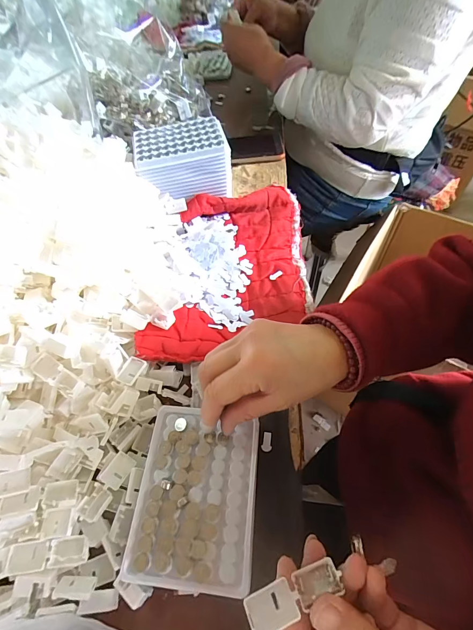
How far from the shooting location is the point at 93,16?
2.576 feet

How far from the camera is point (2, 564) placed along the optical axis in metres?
0.241

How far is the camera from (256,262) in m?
0.427

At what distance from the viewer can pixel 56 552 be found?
0.827 feet

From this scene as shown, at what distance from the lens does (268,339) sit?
0.787 ft

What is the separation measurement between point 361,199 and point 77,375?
2.295 feet

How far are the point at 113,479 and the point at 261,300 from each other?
241 millimetres

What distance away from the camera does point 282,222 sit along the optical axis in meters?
0.466

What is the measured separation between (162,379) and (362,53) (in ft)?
1.896

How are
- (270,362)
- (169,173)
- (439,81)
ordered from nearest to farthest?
(270,362) → (169,173) → (439,81)

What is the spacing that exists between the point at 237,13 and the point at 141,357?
699mm

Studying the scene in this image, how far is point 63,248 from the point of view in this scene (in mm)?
335

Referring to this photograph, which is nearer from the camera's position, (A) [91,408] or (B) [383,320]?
(B) [383,320]

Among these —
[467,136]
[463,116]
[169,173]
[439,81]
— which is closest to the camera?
[169,173]

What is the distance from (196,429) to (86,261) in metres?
0.214

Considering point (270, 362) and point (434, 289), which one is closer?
point (270, 362)

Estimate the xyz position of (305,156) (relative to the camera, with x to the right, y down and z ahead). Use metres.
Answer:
(0.158, -0.363, 0.741)

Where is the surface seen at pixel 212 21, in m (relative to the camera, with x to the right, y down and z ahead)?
(-0.073, -0.881, 0.974)

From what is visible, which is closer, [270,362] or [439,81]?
[270,362]

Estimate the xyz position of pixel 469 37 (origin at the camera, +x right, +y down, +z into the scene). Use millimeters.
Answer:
(351, -419, 490)

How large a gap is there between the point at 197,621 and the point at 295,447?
15.0 cm

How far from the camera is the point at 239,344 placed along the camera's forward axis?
0.252 metres

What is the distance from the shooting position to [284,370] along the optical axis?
23.3 centimetres
